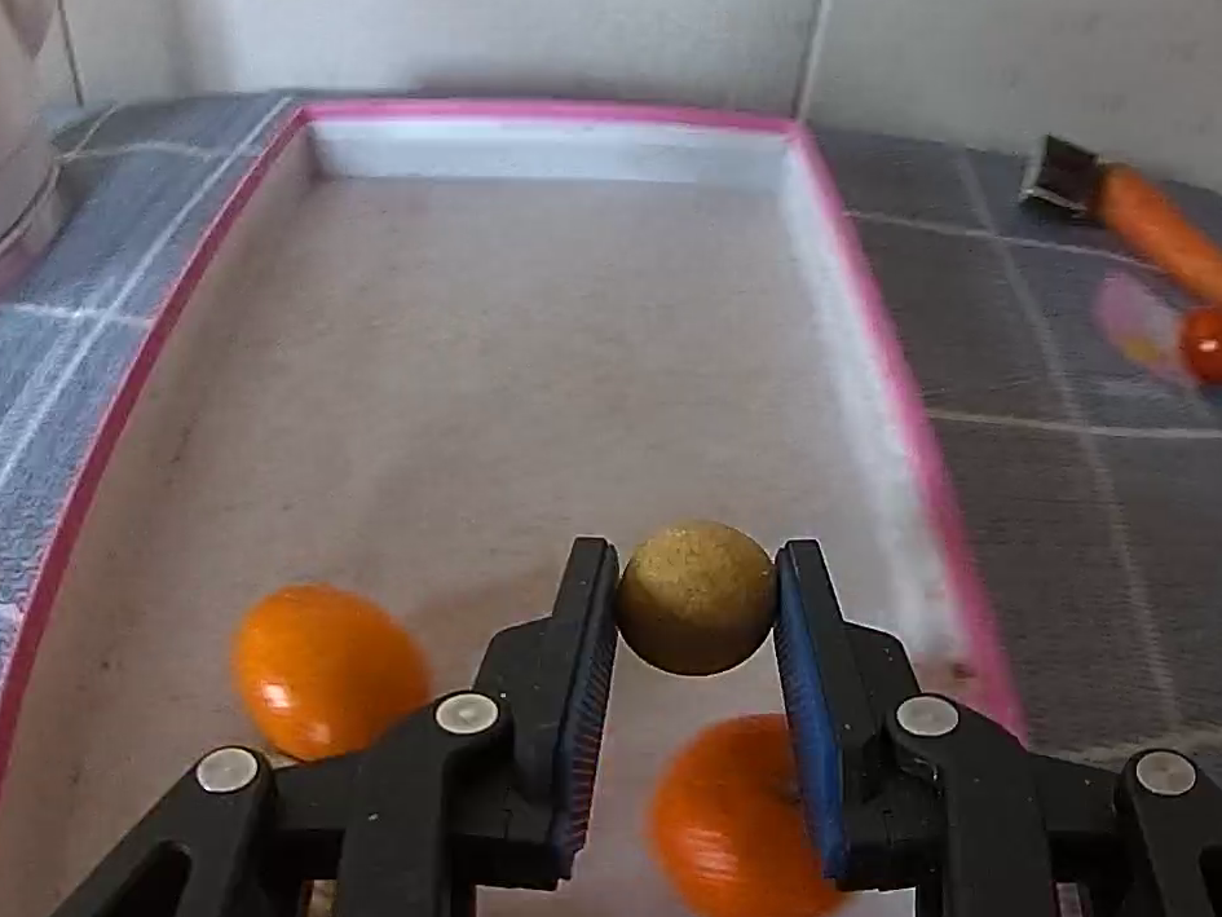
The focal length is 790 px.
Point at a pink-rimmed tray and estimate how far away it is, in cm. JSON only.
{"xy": [556, 126], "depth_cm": 27.3}
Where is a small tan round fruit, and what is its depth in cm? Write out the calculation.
Pixel: (695, 598)
Edges: (695, 521), (695, 677)
Apparent size = 677 - 521 = 156 px
True size ≈ 2.2 cm
Distance = focal length × true size / apparent size = 790 × 2.2 / 156 = 11.1 cm
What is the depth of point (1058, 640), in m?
0.169
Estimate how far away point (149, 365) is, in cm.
16.4
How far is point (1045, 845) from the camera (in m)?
0.054
